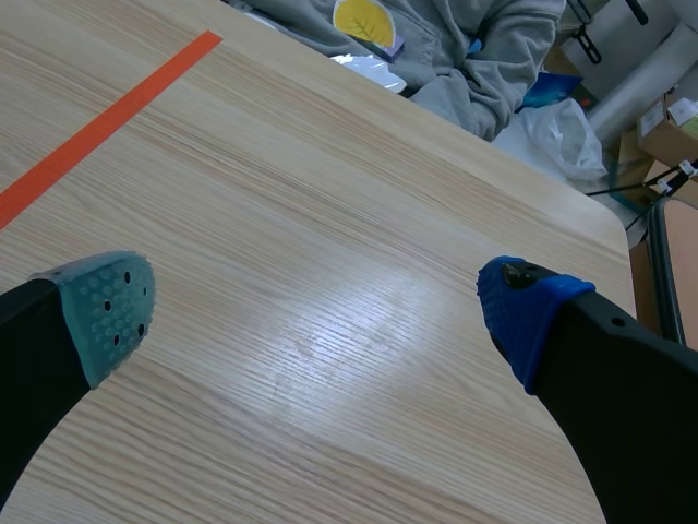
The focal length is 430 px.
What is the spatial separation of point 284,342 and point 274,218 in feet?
0.36

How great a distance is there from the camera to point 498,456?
1.043ft

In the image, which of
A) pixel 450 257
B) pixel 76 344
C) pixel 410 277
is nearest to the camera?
pixel 76 344

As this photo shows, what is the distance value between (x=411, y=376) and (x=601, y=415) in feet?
0.85

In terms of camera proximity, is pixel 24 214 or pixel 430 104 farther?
pixel 430 104

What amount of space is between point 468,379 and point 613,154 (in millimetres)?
2129

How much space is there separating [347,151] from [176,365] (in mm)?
264

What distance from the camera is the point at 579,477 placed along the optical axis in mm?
331

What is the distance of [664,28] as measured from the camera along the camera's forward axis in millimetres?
1856

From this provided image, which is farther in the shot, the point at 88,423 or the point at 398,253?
the point at 398,253

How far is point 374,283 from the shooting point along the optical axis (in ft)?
1.19

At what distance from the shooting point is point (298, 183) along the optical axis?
390mm

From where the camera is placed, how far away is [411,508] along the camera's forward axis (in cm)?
27.8

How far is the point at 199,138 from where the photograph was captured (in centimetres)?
37.8

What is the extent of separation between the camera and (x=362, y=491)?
273mm

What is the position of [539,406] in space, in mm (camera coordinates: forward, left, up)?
(354, -154, -123)

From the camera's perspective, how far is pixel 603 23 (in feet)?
6.56

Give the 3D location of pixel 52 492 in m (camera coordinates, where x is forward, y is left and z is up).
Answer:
(0.221, 0.158, -0.122)

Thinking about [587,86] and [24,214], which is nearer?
[24,214]

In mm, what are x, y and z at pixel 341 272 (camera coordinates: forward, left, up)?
(356, 11, -10)

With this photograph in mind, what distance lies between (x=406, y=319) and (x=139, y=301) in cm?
27.3

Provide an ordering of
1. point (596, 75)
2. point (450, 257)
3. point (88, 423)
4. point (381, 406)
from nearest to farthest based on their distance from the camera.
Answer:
point (88, 423) → point (381, 406) → point (450, 257) → point (596, 75)

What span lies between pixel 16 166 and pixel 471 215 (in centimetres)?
39.6
